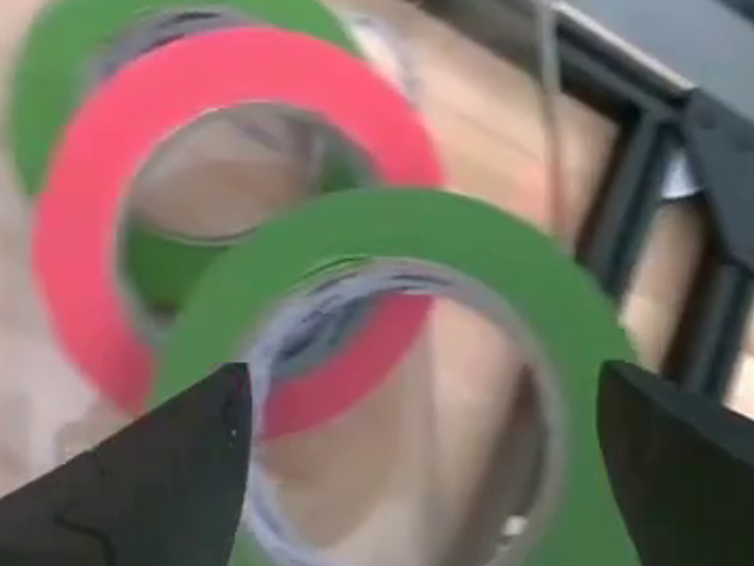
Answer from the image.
Query: How far ahead along the tool axis is the green tape roll at pixel (420, 240) from the TCP? Reply in plain English.
Result: For the fingertips to be even with the green tape roll at pixel (420, 240), the arm must advance 6.1 cm.
